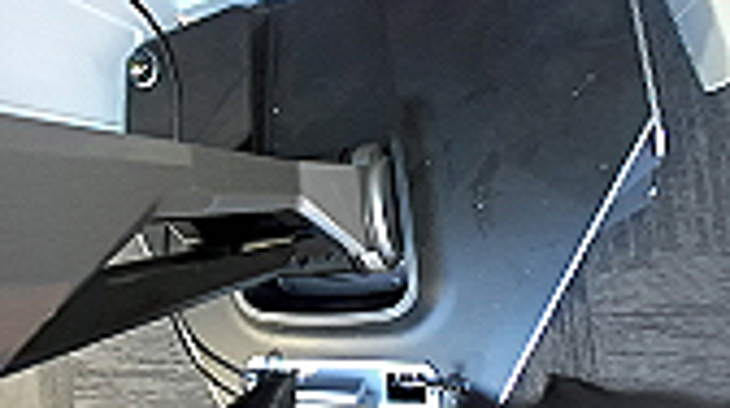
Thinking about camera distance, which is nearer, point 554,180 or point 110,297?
point 110,297

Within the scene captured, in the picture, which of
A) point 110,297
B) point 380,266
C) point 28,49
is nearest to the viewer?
point 110,297

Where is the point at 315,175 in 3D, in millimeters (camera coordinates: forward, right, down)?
(269, -28, -22)

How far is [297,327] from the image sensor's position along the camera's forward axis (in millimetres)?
432

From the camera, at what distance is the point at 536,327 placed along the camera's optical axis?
0.352 metres

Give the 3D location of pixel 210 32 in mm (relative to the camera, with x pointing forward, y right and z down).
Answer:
(528, -201, -245)

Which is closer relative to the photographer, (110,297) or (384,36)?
(110,297)

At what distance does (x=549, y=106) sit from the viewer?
366 mm

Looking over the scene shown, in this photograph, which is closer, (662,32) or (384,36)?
(384,36)

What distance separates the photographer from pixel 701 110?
21.81 inches

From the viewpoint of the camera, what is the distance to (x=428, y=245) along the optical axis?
1.291ft

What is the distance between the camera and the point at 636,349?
584mm

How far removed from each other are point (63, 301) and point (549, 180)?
1.219 ft

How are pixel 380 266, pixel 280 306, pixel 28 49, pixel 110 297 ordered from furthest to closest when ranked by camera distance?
pixel 28 49
pixel 280 306
pixel 380 266
pixel 110 297

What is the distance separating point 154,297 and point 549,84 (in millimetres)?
379

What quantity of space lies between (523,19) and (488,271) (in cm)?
25.6

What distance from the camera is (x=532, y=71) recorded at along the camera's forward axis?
0.374 m

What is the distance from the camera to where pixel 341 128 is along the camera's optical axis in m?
0.468

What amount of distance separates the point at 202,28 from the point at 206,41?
24mm

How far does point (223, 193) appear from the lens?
7.30 inches

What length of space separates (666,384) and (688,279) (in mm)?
161

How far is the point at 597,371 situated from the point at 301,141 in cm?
58.5

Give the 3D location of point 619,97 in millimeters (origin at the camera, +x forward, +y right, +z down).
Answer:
(346, 243, -101)
